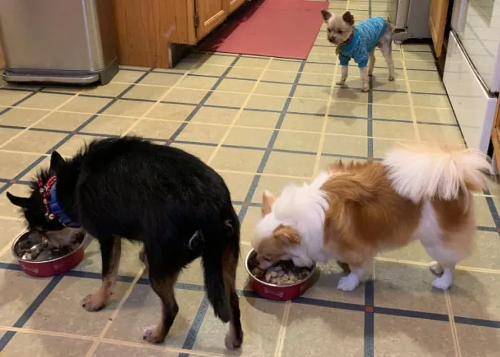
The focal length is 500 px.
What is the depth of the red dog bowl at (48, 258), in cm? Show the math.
Edge pixels: (11, 250), (84, 253)
Physical span: about 23.8 cm
Span in pixels = sqrt((84 - 11)^2 + (253 - 250)^2) = 73 px
Depth = focal length * physical span / span in pixels = 500 * 23.8 / 73 = 163.0 cm
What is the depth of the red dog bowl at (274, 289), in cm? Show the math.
Edge pixels: (244, 262), (312, 281)
Physical span: about 21.9 cm
Span in pixels = sqrt((312 - 244)^2 + (281 - 262)^2) = 71 px
Depth = focal length * physical span / span in pixels = 500 * 21.9 / 71 = 154.2 cm
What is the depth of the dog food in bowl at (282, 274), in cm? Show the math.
Edge pixels: (251, 272), (311, 272)
Physical span: about 19.3 cm
Span in pixels = 311 - 251 = 60 px
Depth = focal length * physical span / span in pixels = 500 * 19.3 / 60 = 160.8 cm
